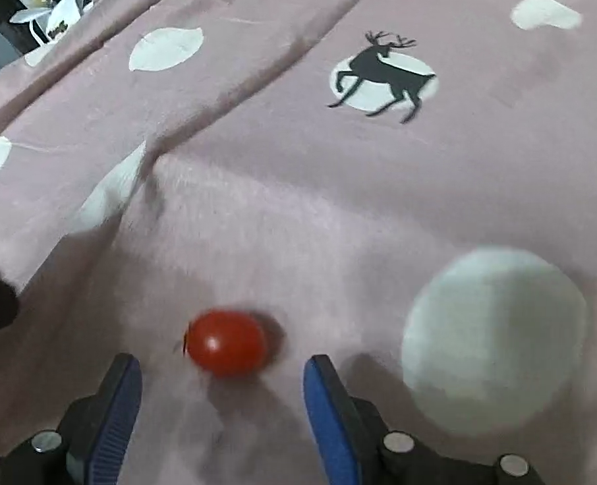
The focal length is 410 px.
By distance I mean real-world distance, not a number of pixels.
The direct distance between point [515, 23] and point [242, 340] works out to 0.331 meters.
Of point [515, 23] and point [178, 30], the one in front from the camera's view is point [515, 23].
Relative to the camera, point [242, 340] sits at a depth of 0.135 meters.
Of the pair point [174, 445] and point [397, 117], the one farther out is point [397, 117].
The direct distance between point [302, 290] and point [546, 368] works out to 0.099 meters.
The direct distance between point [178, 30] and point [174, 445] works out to 0.329 meters.
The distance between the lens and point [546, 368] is 0.120 meters.
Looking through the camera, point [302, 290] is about 0.154 meters away.
